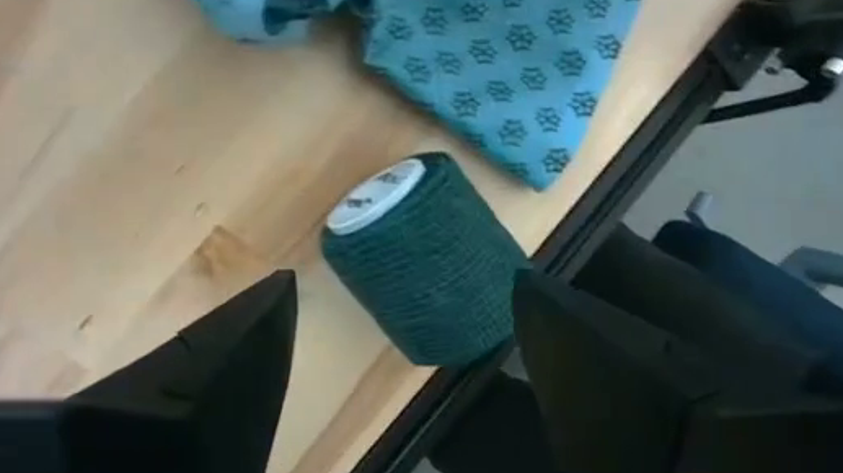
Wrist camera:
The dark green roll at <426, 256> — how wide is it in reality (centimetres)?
4.7 centimetres
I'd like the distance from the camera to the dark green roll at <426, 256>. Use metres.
0.143 metres
